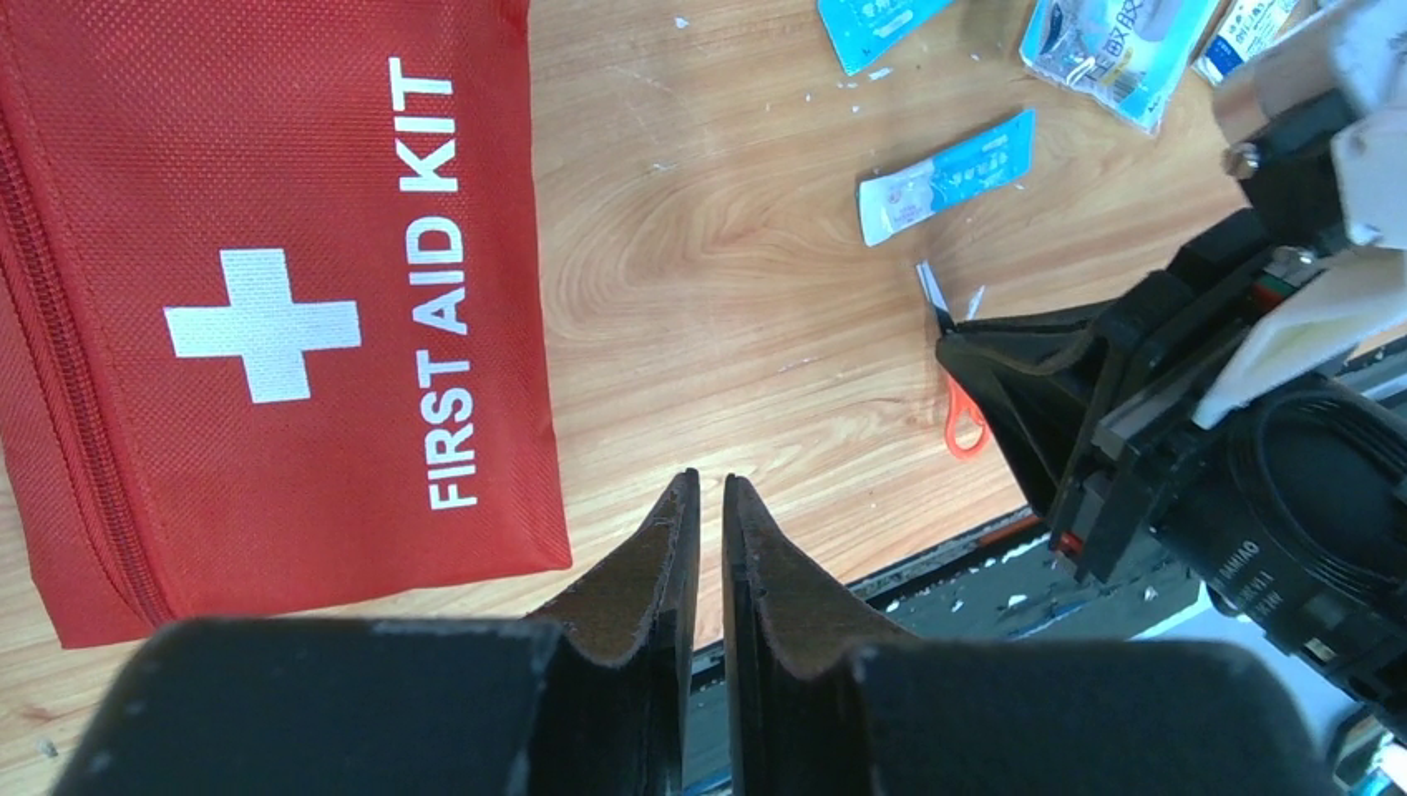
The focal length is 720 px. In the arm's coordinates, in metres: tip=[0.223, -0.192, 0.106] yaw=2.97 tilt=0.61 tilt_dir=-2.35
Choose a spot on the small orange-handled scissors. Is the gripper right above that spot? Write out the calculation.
Small orange-handled scissors: at (944, 324)
Spot straight below the gripper: (596, 345)
Error right in the picture ≈ 0.139 m
Error up in the picture ≈ -0.004 m
Picture right, in the arm's axes = (cos(yaw), sin(yaw)) = (cos(2.97), sin(2.97)) = (-0.985, 0.171)
Picture up, in the arm's axes = (-sin(yaw), cos(yaw)) = (-0.171, -0.985)
Move = error right × picture right + error up × picture up = 0.139 × (-0.985, 0.171) + (-0.004) × (-0.171, -0.985) = (-0.136, 0.028) m
Goal = tip + move = (0.223, -0.192) + (-0.136, 0.028) = (0.087, -0.164) m
Distance to move = √((-0.136)² + 0.028²) = 0.139 m
Lined up (within 0.02 m)? 0.139 ≥ 0.02, so no
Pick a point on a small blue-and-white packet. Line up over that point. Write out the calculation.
Small blue-and-white packet: at (1110, 48)
Spot straight below the gripper: (596, 345)
Error right in the picture ≈ 0.182 m
Error up in the picture ≈ 0.096 m
Picture right, in the arm's axes = (cos(yaw), sin(yaw)) = (cos(2.97), sin(2.97)) = (-0.985, 0.171)
Picture up, in the arm's axes = (-sin(yaw), cos(yaw)) = (-0.171, -0.985)
Move = error right × picture right + error up × picture up = 0.182 × (-0.985, 0.171) + 0.096 × (-0.171, -0.985) = (-0.196, -0.063) m
Goal = tip + move = (0.223, -0.192) + (-0.196, -0.063) = (0.027, -0.255) m
Distance to move = √((-0.196)² + (-0.063)²) = 0.206 m
Lined up to begin with (within 0.02 m)? 0.206 ≥ 0.02, so no
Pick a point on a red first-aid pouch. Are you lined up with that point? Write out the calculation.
Red first-aid pouch: at (281, 448)
Spot straight below the gripper: (596, 345)
Error right in the picture ≈ -0.088 m
Error up in the picture ≈ -0.004 m
Picture right, in the arm's axes = (cos(yaw), sin(yaw)) = (cos(2.97), sin(2.97)) = (-0.985, 0.171)
Picture up, in the arm's axes = (-sin(yaw), cos(yaw)) = (-0.171, -0.985)
Move = error right × picture right + error up × picture up = -0.088 × (-0.985, 0.171) + (-0.004) × (-0.171, -0.985) = (0.087, -0.011) m
Goal = tip + move = (0.223, -0.192) + (0.087, -0.011) = (0.310, -0.203) m
Distance to move = √(0.087² + (-0.011)²) = 0.088 m
Lined up (within 0.02 m)? 0.088 ≥ 0.02, so no
